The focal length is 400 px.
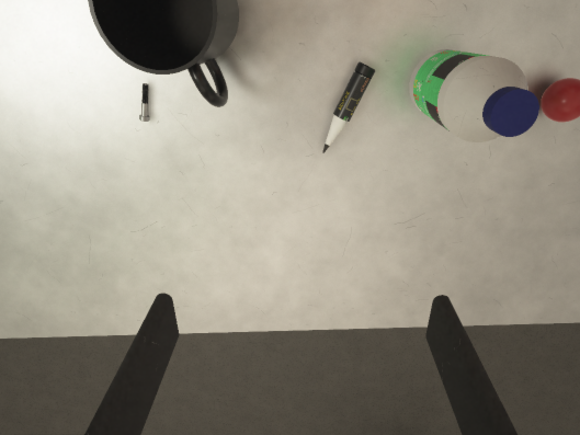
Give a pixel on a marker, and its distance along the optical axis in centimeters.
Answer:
(349, 101), 37.3 centimeters

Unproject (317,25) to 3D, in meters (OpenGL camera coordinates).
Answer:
(0.025, 0.175, -0.362)

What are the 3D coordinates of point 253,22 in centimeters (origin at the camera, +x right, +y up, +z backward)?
(-3.3, 17.7, -36.3)

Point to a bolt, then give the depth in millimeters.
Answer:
(145,103), 390 millimeters

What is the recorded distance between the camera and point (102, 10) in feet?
0.922

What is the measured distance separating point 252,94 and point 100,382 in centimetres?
149.9

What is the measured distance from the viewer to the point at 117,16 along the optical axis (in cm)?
30.3

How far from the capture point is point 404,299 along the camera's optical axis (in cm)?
49.2

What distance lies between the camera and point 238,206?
1.453 feet

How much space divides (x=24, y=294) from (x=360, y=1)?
0.509 meters

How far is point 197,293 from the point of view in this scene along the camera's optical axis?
0.495 m

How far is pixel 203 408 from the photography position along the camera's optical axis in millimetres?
1553

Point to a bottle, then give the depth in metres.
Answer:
(474,94), 0.267 metres

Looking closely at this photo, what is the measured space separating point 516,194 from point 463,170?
70mm

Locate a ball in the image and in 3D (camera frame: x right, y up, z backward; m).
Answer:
(566,100), at (0.248, 0.105, -0.348)

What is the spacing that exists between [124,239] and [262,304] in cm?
18.2

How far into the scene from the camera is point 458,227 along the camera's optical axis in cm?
44.7

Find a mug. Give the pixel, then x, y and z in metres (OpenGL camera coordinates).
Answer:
[166,15], at (-0.111, 0.180, -0.359)

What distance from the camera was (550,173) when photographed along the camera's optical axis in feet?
1.365
